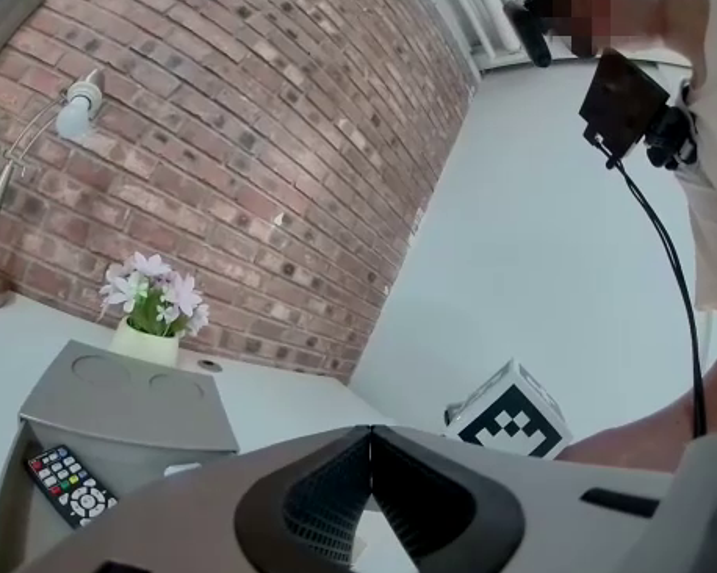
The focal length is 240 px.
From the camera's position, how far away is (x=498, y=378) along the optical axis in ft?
0.471

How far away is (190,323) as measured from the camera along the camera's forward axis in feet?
1.333

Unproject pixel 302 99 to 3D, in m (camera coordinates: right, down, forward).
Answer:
(-0.156, -0.524, 0.571)

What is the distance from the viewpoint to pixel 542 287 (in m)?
0.641

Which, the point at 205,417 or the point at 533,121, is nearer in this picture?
the point at 205,417

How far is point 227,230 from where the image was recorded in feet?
1.754

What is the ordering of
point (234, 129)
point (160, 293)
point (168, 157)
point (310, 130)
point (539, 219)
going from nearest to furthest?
point (160, 293) < point (168, 157) < point (234, 129) < point (310, 130) < point (539, 219)

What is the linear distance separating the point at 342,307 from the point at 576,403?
797 mm

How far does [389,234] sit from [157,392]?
32.85 inches

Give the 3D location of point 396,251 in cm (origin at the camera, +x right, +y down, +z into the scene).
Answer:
(15.4, -14.4, 94.7)

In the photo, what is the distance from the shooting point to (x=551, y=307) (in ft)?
1.970

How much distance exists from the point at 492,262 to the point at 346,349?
62.8cm

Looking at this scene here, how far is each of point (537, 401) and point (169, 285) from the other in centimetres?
47.4

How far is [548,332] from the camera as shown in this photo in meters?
0.581

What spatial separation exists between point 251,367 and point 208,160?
53.7 centimetres

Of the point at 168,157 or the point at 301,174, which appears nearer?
the point at 168,157

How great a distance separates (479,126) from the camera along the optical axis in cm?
102.3

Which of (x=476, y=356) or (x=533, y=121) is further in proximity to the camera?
(x=533, y=121)

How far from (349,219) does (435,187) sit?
528 mm

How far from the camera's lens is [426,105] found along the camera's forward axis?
88.8 centimetres

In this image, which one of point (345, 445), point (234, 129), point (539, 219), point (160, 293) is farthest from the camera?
point (539, 219)

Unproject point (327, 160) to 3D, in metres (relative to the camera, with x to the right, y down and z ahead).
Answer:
(-0.092, -0.377, 0.669)

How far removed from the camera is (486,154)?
37.16 inches
